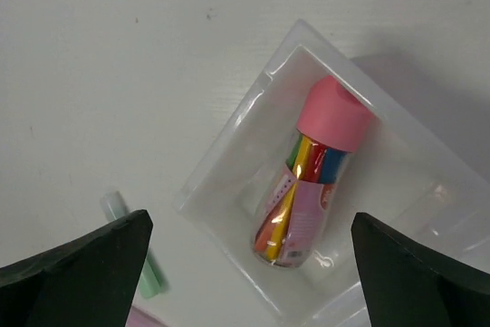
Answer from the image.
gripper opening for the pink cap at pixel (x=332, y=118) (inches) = 1.6
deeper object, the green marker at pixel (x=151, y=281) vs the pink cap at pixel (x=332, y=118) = green marker
